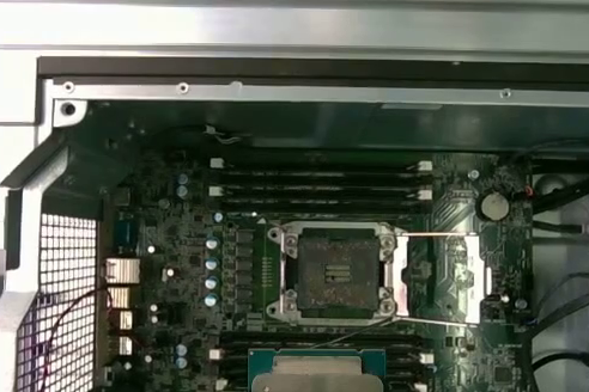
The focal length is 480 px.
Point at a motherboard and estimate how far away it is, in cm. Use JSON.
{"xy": [268, 249], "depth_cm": 34.8}
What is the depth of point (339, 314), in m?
0.35
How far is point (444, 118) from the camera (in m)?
0.24
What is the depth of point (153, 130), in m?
0.30
